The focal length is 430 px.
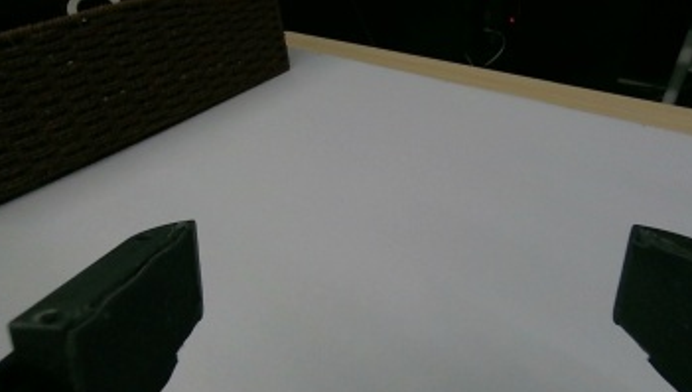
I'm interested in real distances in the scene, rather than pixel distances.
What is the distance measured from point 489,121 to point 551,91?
0.13m

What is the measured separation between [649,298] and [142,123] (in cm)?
45.5

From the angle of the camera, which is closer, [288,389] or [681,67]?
[288,389]

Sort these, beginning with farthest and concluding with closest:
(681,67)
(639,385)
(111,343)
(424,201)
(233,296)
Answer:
(681,67) > (424,201) > (233,296) > (639,385) > (111,343)

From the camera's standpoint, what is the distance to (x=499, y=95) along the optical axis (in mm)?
435

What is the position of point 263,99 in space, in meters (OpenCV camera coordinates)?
(-0.094, -0.110, 0.496)

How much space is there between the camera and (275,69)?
539mm

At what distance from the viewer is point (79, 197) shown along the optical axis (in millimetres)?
380

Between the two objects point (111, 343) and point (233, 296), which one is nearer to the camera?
point (111, 343)

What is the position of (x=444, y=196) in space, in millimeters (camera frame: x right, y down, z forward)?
(75, 0, 324)

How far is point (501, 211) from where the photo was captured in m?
0.30

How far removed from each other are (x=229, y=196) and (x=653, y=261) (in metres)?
0.32

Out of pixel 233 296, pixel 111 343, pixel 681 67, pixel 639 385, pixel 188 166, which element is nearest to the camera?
pixel 111 343

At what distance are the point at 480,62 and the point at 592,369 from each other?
5.341 ft

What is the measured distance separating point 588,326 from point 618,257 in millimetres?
60

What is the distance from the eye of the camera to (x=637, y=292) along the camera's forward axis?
83 mm

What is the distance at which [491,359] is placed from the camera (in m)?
0.22

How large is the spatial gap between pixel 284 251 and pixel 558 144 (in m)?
0.24

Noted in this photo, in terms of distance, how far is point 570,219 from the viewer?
287 mm

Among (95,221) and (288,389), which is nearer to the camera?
(288,389)

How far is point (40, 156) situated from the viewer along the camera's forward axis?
38.5 centimetres

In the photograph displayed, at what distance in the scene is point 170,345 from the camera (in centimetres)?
7.8

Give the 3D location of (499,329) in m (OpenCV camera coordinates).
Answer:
(0.084, 0.073, 0.229)
